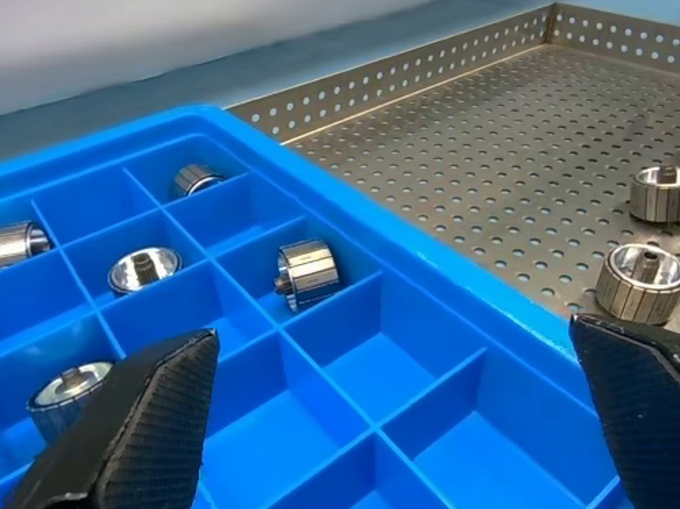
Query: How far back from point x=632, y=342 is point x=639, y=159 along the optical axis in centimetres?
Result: 30.0 centimetres
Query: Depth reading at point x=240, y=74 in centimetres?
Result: 53.9 centimetres
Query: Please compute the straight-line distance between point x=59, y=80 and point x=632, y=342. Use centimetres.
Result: 55.9 centimetres
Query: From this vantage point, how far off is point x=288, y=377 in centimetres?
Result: 22.1 centimetres
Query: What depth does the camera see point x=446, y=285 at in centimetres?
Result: 19.5 centimetres
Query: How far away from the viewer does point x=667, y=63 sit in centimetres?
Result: 51.2 centimetres
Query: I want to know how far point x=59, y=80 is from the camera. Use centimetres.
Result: 51.2 centimetres
